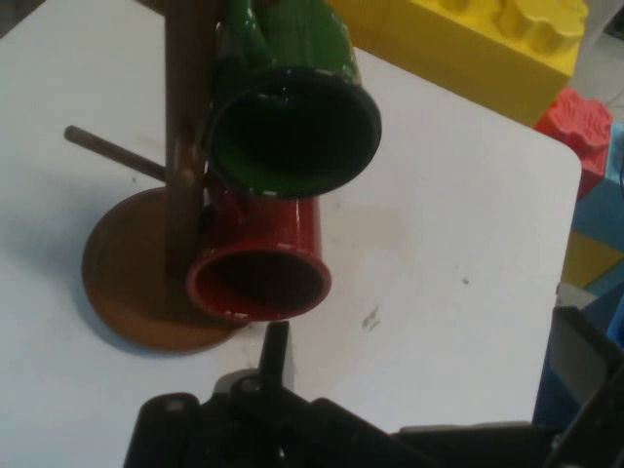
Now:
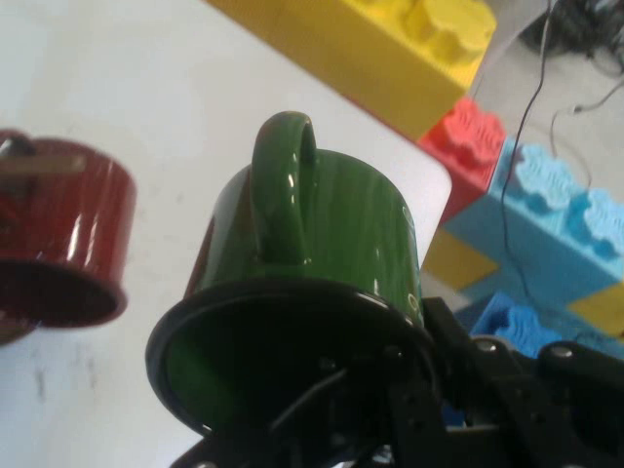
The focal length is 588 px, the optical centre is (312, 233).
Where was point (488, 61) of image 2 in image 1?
[585, 49]
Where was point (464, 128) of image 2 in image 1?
[570, 117]
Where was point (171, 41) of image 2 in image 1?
hidden
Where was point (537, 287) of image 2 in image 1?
out of view
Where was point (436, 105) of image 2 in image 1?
[539, 98]
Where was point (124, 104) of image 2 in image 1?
hidden
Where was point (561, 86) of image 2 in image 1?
out of view
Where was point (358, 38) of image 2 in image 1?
[453, 45]
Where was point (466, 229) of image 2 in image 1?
[585, 218]
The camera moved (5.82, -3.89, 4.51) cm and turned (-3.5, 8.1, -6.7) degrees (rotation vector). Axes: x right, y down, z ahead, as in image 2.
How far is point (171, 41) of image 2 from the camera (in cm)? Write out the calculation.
Match in image 1: hidden, so can't triangulate
Estimated depth ≈ 57.4 cm
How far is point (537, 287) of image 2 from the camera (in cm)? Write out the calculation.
Match in image 1: out of view, so can't triangulate
Estimated depth ≈ 114.2 cm
